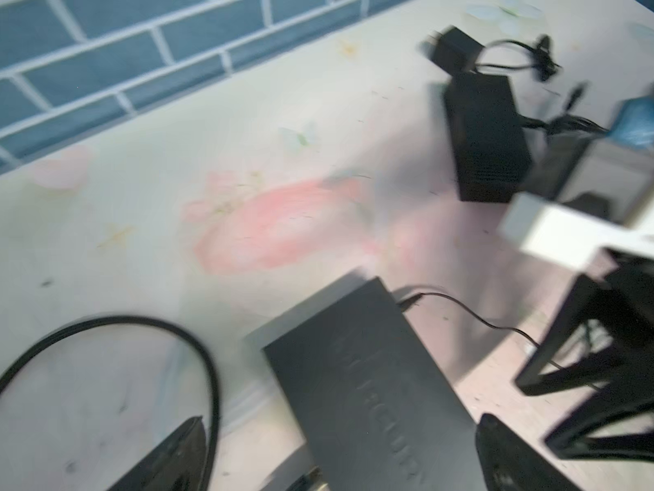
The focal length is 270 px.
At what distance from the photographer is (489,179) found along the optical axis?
0.259 m

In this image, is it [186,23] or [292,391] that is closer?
[292,391]

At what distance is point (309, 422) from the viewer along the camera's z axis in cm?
17.4

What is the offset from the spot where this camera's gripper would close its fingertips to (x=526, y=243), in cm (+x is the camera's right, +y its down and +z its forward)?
(7.1, -5.9, 0.9)

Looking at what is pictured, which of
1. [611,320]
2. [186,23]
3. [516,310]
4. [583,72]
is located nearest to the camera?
[611,320]

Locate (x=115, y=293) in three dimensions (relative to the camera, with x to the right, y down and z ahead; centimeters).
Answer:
(-17.6, 3.8, 23.4)

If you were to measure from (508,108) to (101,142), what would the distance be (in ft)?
1.406

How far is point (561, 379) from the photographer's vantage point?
0.150m

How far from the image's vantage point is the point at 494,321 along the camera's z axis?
228mm

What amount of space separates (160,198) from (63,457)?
7.81 inches

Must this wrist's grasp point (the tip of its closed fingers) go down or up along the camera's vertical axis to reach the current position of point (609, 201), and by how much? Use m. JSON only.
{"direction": "up", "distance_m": 0.075}

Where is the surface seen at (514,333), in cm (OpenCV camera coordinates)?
(16.1, 7.1, 22.4)

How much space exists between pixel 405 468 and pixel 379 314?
92 mm

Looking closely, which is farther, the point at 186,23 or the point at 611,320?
the point at 186,23

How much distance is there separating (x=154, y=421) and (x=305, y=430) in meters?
0.113

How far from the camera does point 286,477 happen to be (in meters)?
0.181

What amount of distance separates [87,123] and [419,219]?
14.78 inches

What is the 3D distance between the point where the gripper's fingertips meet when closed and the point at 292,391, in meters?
0.102

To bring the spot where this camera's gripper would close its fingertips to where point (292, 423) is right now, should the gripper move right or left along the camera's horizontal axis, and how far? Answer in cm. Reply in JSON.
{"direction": "left", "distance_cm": 2.8}

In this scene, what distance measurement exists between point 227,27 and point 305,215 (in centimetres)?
23.7

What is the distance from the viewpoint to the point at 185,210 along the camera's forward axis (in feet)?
0.881

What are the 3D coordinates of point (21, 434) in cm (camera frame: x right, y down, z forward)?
(-21.4, 12.3, 19.1)

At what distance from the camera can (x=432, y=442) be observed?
16.8cm

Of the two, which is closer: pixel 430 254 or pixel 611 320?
pixel 611 320

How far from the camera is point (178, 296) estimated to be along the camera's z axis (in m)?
0.234

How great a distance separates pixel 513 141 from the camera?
0.919 ft

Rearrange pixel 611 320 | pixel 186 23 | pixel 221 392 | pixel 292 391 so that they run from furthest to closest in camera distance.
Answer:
1. pixel 186 23
2. pixel 221 392
3. pixel 292 391
4. pixel 611 320
